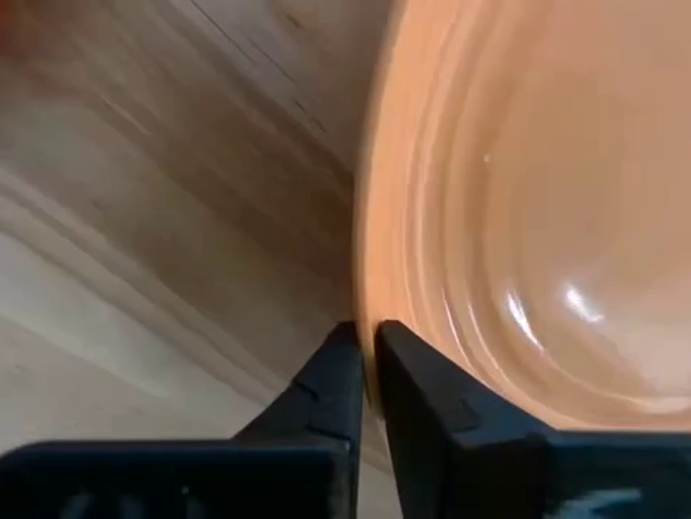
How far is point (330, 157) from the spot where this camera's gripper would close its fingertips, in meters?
0.046

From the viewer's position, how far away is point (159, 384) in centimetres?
12.2

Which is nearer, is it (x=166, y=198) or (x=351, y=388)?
(x=351, y=388)

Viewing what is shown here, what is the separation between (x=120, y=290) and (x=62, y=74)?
1.94 inches

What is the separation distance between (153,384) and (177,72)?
79 millimetres

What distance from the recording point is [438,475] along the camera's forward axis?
0.063 m

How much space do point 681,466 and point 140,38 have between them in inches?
4.33

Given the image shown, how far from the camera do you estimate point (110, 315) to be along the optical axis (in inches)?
4.40

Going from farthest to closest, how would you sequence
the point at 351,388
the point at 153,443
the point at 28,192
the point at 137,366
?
the point at 137,366 → the point at 28,192 → the point at 351,388 → the point at 153,443

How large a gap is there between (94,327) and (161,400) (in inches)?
1.08

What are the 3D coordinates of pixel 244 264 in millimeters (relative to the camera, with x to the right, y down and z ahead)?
(-26, 1, 119)

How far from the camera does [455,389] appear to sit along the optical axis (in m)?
0.072

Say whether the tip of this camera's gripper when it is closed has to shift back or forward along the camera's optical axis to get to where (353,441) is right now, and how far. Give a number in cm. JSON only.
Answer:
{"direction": "back", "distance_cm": 5.1}

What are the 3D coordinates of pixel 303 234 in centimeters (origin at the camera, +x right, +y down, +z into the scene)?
(-1.1, -0.7, 12.1)

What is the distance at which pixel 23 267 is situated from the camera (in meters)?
0.102

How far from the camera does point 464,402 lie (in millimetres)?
68

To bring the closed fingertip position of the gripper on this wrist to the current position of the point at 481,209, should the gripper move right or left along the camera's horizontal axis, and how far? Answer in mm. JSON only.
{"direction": "right", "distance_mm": 30}

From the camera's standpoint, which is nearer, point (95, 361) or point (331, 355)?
point (331, 355)

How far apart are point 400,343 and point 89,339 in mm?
77

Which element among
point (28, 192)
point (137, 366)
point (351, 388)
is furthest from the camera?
point (137, 366)

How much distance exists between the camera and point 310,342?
132 mm

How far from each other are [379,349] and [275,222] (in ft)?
0.145

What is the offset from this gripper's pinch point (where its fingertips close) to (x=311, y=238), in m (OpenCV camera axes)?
(-0.014, -0.024, 0.013)

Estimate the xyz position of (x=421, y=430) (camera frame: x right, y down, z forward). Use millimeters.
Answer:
(11, 25, 70)

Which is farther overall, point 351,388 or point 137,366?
point 137,366

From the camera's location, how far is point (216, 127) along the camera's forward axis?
107 millimetres

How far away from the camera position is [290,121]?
111mm
